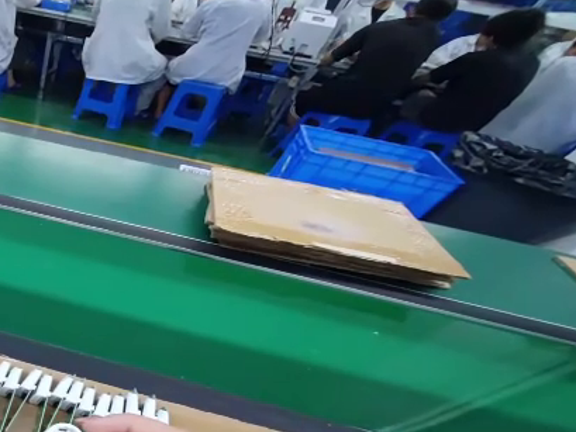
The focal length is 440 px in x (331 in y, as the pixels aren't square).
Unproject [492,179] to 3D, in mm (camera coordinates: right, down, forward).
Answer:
(657, -137, 2239)

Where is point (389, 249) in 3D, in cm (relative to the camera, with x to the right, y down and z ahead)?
(14.0, 7.2, 82.4)

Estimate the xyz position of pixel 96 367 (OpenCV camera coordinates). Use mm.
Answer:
(-168, 197, 402)

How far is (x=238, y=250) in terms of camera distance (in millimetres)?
761

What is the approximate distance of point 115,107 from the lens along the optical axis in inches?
130.78

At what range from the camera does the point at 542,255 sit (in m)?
1.361

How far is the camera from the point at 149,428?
19.3 centimetres

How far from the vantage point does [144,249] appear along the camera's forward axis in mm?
663

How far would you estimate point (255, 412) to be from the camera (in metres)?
0.439

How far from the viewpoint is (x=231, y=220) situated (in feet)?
2.391

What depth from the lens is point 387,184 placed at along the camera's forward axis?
215.8 cm

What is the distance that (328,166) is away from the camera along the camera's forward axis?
6.758 ft
